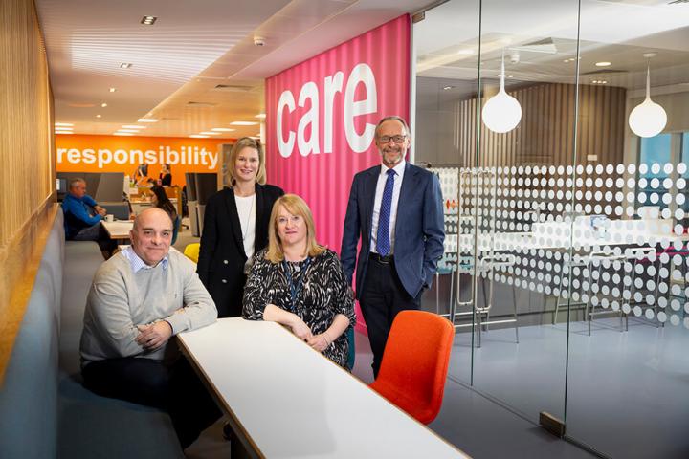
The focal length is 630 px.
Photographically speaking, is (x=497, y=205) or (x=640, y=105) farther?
(x=497, y=205)

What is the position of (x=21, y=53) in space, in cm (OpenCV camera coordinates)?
(-166, -91, 325)

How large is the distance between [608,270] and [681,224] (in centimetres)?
48

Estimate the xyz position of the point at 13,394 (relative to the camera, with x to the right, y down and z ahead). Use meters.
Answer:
(-0.72, 0.36, 1.38)

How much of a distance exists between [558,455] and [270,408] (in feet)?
7.10

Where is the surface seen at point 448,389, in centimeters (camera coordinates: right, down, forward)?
(73, 113, 444)

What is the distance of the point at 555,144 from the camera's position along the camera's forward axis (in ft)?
12.1

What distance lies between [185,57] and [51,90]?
3343mm

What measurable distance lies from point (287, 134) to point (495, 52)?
4021 mm

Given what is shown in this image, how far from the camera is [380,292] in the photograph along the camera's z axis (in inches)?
141

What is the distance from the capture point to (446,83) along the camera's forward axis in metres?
4.73

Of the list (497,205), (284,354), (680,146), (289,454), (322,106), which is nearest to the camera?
(289,454)

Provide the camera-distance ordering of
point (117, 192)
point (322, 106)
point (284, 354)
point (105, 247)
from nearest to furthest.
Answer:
1. point (284, 354)
2. point (322, 106)
3. point (105, 247)
4. point (117, 192)

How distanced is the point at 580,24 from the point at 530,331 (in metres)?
1.82

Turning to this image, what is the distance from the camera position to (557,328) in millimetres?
3682

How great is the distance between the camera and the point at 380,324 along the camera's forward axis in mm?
3615

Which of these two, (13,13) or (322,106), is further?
(322,106)

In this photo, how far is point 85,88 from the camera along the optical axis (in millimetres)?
9141

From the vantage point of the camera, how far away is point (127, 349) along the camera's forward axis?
2.64 meters

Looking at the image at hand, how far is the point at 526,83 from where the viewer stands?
392cm

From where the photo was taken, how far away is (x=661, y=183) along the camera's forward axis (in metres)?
3.03

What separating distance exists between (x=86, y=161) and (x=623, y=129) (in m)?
22.9

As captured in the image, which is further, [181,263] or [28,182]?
[28,182]
